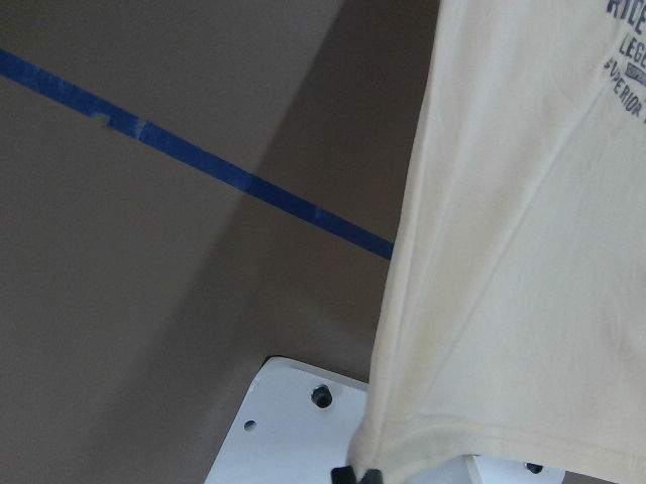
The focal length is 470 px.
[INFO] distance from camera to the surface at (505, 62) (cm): 23.3
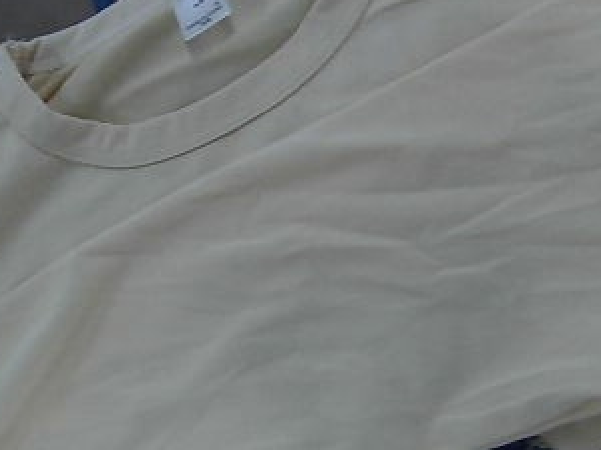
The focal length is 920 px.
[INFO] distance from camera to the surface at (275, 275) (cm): 34.7
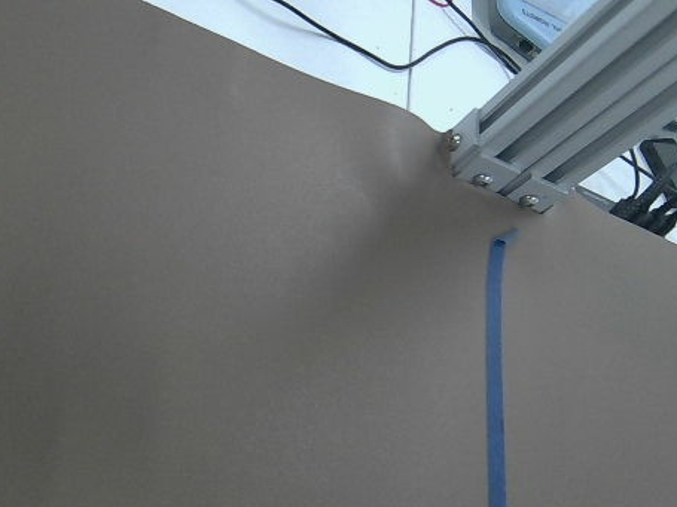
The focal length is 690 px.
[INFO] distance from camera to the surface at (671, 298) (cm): 44.1
